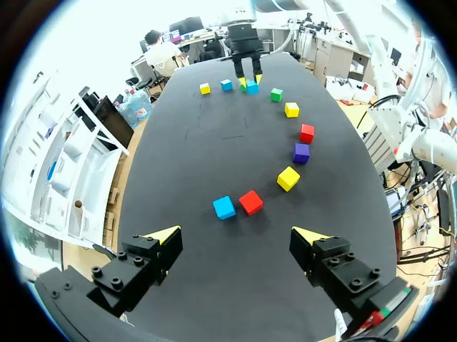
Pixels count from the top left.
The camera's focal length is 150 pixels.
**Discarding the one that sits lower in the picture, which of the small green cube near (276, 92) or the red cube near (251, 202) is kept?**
the small green cube

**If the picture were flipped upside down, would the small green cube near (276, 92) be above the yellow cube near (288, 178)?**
no

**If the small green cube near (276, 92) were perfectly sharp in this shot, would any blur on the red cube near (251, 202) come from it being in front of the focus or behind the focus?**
in front of the focus

